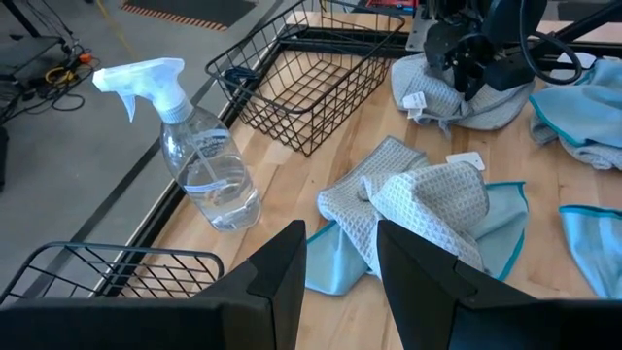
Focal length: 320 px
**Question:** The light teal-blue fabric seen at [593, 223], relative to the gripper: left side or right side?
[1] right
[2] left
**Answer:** [1] right

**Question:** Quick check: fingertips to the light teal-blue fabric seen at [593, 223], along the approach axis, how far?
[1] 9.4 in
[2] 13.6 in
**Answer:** [1] 9.4 in

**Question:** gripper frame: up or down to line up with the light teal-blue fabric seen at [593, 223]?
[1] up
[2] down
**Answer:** [2] down

